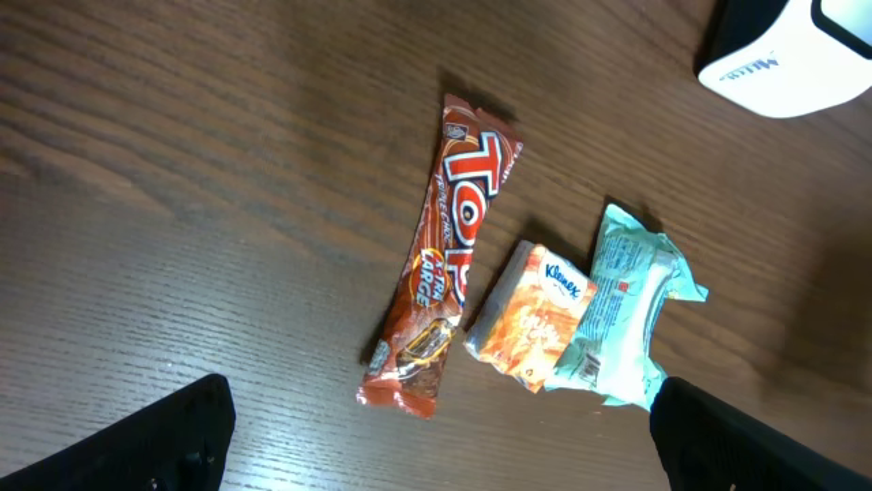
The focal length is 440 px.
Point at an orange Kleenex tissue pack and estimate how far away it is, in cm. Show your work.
Location: (537, 302)
Edge pixels: (500, 370), (563, 260)
Apparent size = √((563 - 500)² + (370 - 260)²) = 127 px
True size ≈ 7.2 cm
Distance from the camera = focal length × true size / apparent size = 440 × 7.2 / 127 = 24.9 cm
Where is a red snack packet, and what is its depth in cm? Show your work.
Location: (480, 150)
Edge pixels: (398, 406), (486, 114)
Apparent size = √((486 - 398)² + (406 - 114)²) = 305 px
True size ≈ 17.0 cm
Distance from the camera = focal length × true size / apparent size = 440 × 17.0 / 305 = 24.5 cm
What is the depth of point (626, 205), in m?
0.29
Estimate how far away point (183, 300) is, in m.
0.23
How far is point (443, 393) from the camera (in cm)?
27.5
